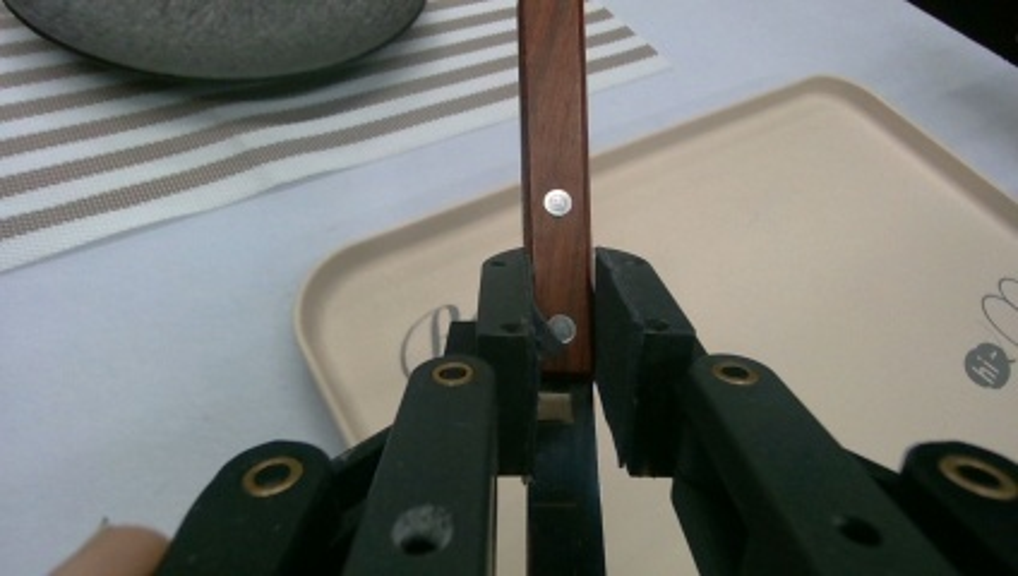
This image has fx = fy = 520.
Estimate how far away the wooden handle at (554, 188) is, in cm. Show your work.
True size ≈ 1.3 cm
Opposite edges: (525, 189), (587, 187)
Apparent size = √((587 - 525)² + (189 - 187)²) = 62 px
Distance = focal length · true size / apparent size = 520 · 1.3 / 62 = 10.9 cm
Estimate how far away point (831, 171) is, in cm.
30.1
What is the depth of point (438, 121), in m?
0.27
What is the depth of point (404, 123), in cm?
26.5
